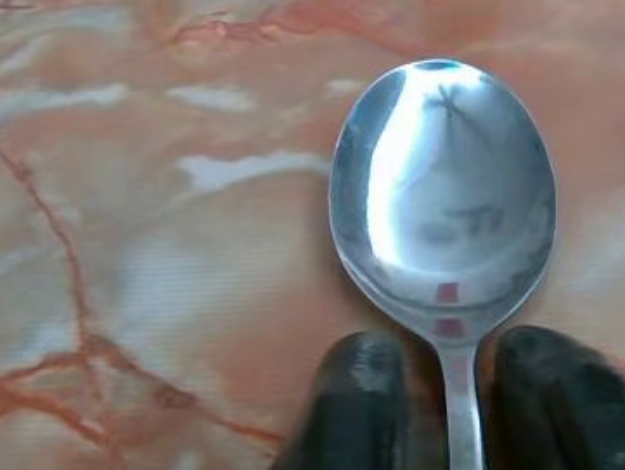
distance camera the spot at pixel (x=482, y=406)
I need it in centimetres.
Approximately 10.4 centimetres.
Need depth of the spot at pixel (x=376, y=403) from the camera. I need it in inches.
3.3 inches or so.
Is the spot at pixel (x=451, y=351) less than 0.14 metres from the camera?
Yes.
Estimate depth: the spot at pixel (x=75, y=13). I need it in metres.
Maybe 0.217 metres.
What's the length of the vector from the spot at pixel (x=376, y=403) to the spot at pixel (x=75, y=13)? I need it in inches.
6.9 inches
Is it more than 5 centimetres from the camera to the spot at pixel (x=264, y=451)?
Yes.
